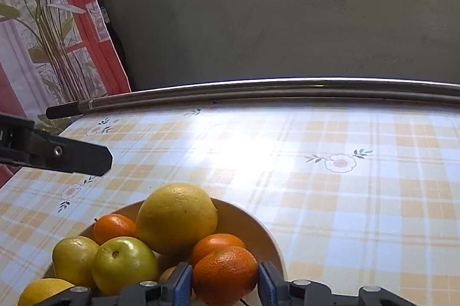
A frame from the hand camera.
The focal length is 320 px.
So that the arms' paths don't cross, which object should the left-hand arm in the image handle, the green apple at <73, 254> or the lemon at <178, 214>?
=> the green apple
Would a person facing the camera need to reach to their right to get the green apple?
=> yes
Trimming the picture strip by strip from its top, does the orange at <225, 275> survive longer than the lemon?
=> yes
